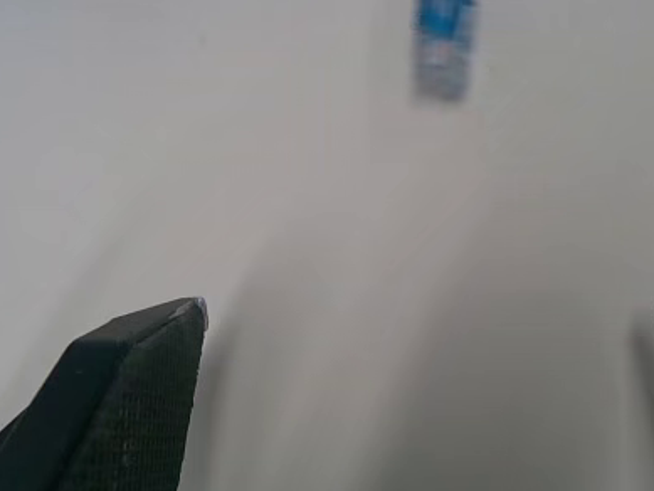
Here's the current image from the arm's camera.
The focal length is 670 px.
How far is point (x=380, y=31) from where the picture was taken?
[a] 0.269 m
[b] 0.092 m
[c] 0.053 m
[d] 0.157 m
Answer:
d
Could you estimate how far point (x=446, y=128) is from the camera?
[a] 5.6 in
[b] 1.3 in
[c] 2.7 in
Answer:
a
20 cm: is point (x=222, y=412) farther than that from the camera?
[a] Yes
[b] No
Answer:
b
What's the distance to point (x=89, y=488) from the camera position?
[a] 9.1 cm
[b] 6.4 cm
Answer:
b
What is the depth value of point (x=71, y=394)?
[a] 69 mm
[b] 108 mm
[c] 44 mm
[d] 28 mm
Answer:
a
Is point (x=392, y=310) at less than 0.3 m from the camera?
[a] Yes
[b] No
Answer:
a
